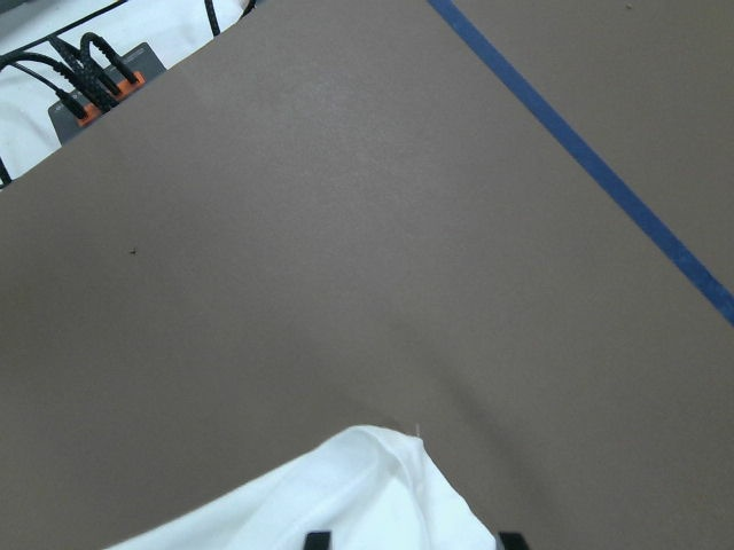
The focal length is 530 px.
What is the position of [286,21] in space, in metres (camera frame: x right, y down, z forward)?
(-0.049, -0.150, 0.316)

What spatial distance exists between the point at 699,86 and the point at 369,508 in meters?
0.263

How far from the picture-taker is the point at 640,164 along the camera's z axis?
0.869 ft

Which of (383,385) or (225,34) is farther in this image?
(225,34)

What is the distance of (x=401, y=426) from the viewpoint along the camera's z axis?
259 millimetres

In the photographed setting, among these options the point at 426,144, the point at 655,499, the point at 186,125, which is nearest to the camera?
the point at 655,499

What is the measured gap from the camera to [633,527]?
0.234 metres

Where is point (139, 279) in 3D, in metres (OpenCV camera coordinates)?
(-0.129, 0.003, 0.298)

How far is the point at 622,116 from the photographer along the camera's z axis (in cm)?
27.1

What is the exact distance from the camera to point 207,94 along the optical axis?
31.5 cm

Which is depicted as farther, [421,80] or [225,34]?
[225,34]

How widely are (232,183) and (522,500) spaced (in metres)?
0.222

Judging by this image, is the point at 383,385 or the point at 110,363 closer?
the point at 383,385

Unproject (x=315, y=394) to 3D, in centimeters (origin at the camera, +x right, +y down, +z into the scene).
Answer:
(-2.7, 6.2, 26.9)

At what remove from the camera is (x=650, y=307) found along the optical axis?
251 mm

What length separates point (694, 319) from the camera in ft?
0.810

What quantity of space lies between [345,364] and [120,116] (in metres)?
0.206

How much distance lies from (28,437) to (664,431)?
1.066ft

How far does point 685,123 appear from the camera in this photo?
265 mm

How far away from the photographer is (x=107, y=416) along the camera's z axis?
0.285 m

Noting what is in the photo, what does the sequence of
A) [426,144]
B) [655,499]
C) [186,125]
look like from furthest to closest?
[186,125] > [426,144] > [655,499]

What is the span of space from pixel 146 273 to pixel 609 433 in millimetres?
253

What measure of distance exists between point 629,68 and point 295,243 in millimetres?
198
